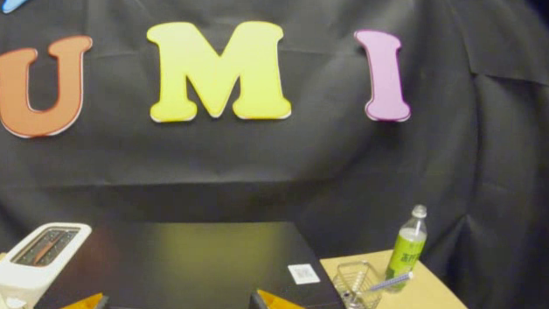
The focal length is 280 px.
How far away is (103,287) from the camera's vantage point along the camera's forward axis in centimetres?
22.6

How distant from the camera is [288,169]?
724 millimetres

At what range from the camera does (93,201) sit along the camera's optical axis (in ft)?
1.909

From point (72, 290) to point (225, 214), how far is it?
19.24 inches

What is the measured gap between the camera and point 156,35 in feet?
2.016

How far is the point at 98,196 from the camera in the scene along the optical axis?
0.586 metres

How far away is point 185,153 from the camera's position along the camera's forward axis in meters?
0.650

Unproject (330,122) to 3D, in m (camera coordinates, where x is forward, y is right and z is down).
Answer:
(0.747, 0.153, -0.100)

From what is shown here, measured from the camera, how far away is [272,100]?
707 millimetres

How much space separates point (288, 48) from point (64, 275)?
2.455 ft

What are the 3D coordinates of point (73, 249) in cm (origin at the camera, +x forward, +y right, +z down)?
(32.3, -29.7, 16.5)

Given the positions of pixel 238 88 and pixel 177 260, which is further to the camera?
pixel 238 88

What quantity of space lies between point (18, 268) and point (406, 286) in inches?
30.97

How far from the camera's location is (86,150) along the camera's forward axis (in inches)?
22.51

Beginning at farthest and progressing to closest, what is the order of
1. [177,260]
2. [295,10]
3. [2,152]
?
1. [295,10]
2. [2,152]
3. [177,260]

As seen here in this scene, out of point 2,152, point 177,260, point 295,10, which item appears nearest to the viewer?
point 177,260

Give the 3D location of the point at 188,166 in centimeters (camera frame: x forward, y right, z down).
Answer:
(65.3, -20.6, 3.3)

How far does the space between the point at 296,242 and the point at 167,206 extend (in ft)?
1.279

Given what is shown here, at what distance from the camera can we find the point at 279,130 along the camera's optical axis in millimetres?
715

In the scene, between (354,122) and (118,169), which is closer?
(118,169)

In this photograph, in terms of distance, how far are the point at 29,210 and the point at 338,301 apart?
2.482 feet

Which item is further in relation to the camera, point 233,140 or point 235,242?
point 233,140

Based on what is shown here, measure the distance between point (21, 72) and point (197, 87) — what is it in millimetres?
494
